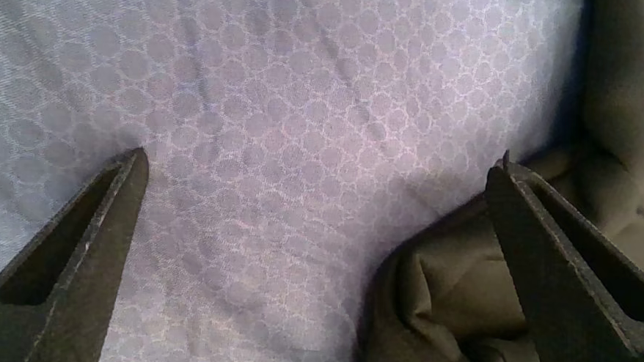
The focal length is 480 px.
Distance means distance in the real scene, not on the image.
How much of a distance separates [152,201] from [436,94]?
96 mm

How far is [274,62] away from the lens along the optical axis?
0.135 meters

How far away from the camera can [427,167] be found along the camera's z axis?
160mm

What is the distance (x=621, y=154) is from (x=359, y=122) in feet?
0.342

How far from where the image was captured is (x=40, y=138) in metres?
0.110

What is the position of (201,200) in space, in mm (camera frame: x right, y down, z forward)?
(-33, 5, 128)

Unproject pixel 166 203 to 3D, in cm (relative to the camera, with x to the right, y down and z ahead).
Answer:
(-4.1, 0.6, 12.3)

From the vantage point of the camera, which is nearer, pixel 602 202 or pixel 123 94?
pixel 123 94

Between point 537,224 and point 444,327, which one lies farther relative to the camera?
point 444,327

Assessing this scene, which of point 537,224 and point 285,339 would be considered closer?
point 537,224

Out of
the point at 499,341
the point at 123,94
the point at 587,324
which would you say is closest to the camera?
the point at 587,324

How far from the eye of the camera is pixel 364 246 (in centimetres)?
15.2

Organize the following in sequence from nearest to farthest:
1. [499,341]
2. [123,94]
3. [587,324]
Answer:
[587,324], [123,94], [499,341]

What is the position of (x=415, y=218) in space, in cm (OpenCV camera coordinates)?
(3.0, 1.2, 16.0)

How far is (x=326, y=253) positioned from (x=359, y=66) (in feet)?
0.188

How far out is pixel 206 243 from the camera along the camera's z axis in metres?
0.128

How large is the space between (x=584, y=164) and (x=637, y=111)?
0.085 feet

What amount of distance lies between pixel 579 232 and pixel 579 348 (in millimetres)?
23

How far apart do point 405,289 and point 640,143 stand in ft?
0.351

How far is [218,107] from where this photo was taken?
12.9cm

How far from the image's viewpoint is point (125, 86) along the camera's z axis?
4.63 inches

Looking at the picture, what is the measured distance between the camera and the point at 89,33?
112 millimetres

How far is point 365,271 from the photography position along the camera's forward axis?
0.154m
